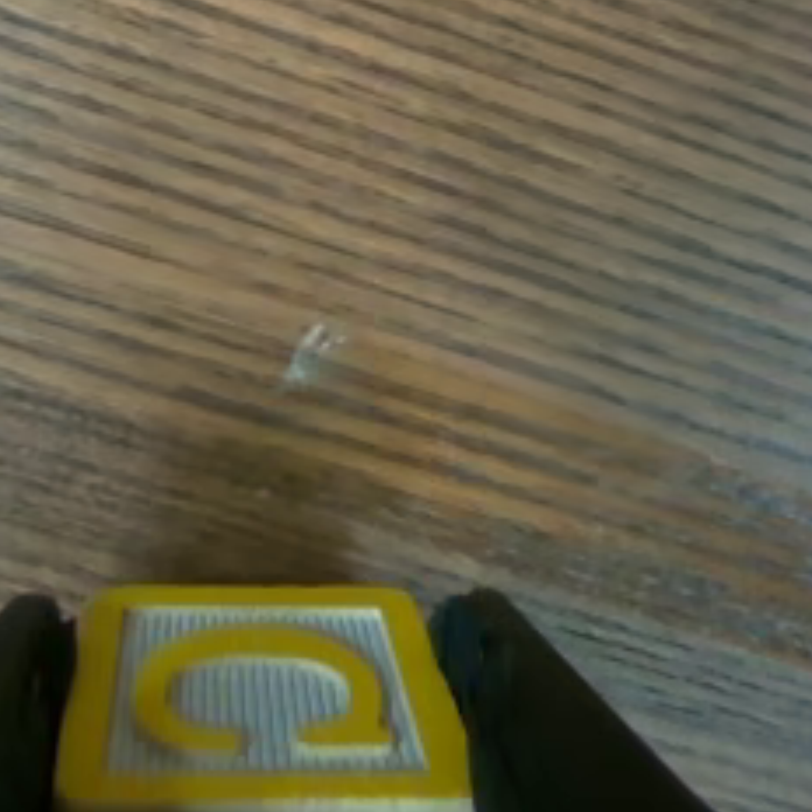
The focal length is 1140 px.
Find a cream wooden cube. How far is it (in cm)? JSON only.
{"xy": [257, 729], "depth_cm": 8.0}
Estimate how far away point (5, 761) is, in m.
0.072
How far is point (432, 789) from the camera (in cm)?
7.5
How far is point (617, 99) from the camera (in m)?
0.104
